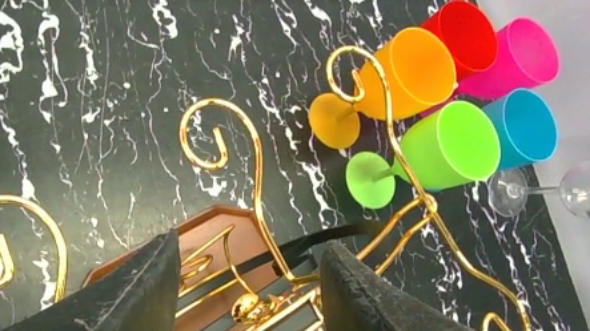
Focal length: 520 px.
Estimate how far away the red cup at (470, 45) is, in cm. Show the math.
Actual span ≈ 8.3 cm
Edges: (445, 5), (485, 69)
Apparent span = √((485 - 445)² + (69 - 5)²) = 75 px
Depth = focal length × actual span / apparent span = 520 × 8.3 / 75 = 57.5 cm
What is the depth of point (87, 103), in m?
0.540
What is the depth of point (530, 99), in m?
0.580
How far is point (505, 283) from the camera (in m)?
0.719
